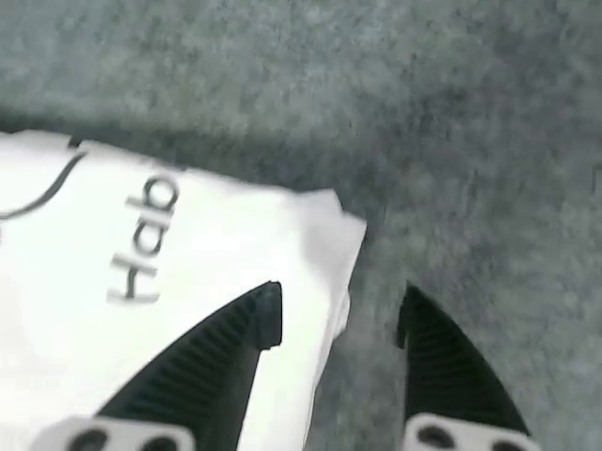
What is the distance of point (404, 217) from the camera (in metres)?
0.19

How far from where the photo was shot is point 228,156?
0.18 m

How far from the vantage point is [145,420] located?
3.05 inches

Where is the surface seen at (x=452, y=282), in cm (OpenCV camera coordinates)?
(7.2, 2.8, 19.8)

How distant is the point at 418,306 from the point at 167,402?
7.1cm

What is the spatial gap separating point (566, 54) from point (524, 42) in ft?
0.06

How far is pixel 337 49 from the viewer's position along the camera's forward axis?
0.552ft

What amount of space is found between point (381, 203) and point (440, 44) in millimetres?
67

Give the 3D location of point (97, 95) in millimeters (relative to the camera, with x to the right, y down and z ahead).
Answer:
(-80, -51, 172)

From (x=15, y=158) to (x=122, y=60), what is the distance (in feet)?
0.19

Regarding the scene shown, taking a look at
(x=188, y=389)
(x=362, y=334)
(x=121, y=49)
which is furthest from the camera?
(x=362, y=334)

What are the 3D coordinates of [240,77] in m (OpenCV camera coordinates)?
(-0.023, -0.058, 0.170)

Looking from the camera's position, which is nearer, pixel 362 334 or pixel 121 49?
pixel 121 49

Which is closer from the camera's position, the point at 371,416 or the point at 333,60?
the point at 333,60

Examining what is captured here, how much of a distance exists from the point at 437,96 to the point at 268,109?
0.07m

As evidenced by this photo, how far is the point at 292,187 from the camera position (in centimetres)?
18.4

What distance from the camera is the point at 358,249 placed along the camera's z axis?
190 millimetres

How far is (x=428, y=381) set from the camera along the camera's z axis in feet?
0.29

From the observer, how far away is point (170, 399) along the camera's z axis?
8.3 centimetres

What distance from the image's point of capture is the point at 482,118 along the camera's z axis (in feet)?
0.58

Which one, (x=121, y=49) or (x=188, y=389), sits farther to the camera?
(x=121, y=49)

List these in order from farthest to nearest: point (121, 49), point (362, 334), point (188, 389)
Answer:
point (362, 334) → point (121, 49) → point (188, 389)

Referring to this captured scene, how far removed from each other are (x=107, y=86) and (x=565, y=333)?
0.769 feet
